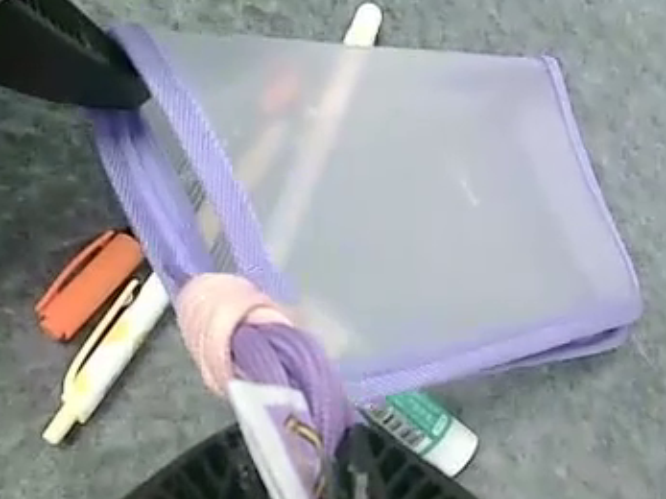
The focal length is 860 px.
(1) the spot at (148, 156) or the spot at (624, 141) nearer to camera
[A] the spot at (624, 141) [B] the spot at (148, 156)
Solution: B
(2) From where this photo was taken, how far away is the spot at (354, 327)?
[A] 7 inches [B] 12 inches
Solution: B
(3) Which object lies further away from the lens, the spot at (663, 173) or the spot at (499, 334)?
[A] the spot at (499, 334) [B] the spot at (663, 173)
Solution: B
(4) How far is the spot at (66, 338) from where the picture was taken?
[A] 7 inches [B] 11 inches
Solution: B
